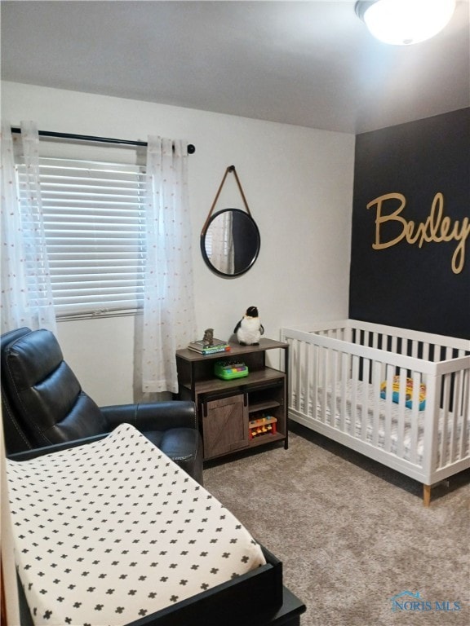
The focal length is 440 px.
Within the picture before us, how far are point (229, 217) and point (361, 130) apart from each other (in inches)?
54.1

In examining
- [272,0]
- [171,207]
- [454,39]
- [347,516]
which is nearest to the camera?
[272,0]

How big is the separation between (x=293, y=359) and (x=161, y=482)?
240 cm

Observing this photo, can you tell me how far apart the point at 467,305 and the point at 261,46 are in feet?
7.08

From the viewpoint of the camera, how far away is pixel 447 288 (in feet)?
10.3

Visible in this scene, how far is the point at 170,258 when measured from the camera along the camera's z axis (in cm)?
288

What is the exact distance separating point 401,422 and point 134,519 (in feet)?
6.54

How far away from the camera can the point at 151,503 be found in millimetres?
1023

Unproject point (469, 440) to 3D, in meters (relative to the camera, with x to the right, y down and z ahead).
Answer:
(1.41, 0.77, 2.62)

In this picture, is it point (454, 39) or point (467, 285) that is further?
point (467, 285)

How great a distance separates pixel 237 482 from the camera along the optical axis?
106 inches

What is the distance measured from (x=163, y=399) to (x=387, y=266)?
2.08 meters

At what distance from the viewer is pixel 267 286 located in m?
3.48

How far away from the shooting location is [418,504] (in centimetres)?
242

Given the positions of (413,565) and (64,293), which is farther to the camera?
(64,293)

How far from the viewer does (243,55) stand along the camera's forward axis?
6.89 feet

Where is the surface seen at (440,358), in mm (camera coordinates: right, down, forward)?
(1513, 334, 3209)

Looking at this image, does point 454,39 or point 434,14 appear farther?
point 454,39

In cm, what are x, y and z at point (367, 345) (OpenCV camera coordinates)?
(115, 28, 379)

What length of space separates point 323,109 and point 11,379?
2.56m

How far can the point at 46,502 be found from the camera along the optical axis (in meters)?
1.05

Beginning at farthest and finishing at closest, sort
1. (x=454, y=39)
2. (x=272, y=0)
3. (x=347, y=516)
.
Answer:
(x=347, y=516), (x=454, y=39), (x=272, y=0)

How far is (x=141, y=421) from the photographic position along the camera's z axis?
2406 millimetres
